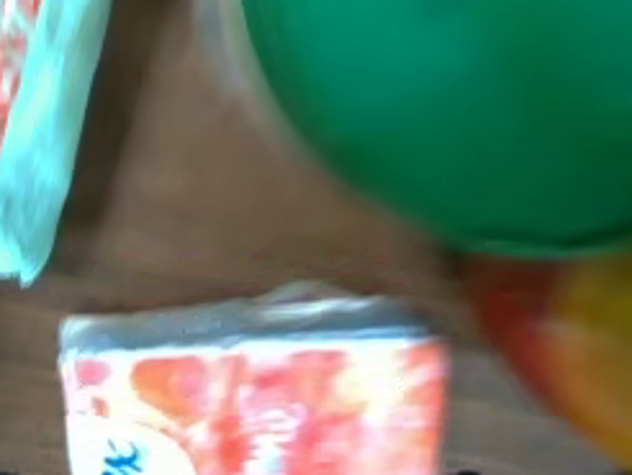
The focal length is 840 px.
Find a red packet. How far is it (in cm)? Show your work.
Pixel: (253, 404)
Opposite edges: (76, 474), (439, 438)
Apparent span = sqrt((439 - 76)**2 + (474 - 438)**2) = 365 px
Physical span ~ 6.7 cm
Depth = focal length * physical span / apparent span = 840 * 6.7 / 365 = 15.4 cm
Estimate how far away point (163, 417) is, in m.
0.146
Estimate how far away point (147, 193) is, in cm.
16.8
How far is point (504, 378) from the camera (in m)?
0.187
